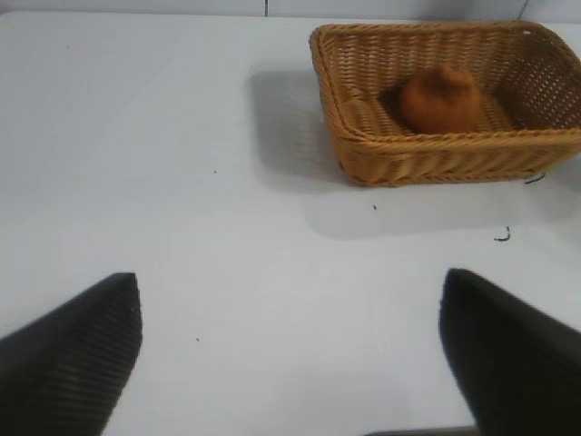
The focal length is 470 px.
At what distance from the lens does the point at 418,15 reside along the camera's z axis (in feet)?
2.25

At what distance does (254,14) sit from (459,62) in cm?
29.5

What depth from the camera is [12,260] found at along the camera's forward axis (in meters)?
0.40

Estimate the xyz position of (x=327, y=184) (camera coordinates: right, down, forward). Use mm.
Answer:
(31, -21, 476)

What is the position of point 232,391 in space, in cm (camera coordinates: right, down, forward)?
(-4.6, 13.5, 34.5)

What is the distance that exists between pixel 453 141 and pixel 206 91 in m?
0.30

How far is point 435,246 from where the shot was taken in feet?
1.44

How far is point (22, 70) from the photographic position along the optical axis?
552 mm

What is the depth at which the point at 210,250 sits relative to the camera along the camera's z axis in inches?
16.44

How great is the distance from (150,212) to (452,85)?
321 mm

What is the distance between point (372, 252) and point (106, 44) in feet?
1.41

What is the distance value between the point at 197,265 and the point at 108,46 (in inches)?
13.71

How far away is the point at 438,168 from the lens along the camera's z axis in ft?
1.49

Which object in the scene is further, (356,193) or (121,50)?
(121,50)

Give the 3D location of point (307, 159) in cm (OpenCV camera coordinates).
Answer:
(1.2, -4.9, 49.7)

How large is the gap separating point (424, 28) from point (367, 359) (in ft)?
1.18

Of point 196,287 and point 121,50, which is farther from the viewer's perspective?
point 121,50

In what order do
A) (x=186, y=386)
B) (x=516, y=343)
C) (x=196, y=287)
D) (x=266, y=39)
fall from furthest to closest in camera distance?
(x=266, y=39) > (x=196, y=287) > (x=186, y=386) > (x=516, y=343)

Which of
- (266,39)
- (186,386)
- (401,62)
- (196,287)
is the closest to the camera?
(186,386)

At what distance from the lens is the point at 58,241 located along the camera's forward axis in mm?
411

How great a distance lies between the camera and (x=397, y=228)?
0.45 m

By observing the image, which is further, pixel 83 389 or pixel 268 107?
pixel 268 107

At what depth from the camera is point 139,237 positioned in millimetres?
420
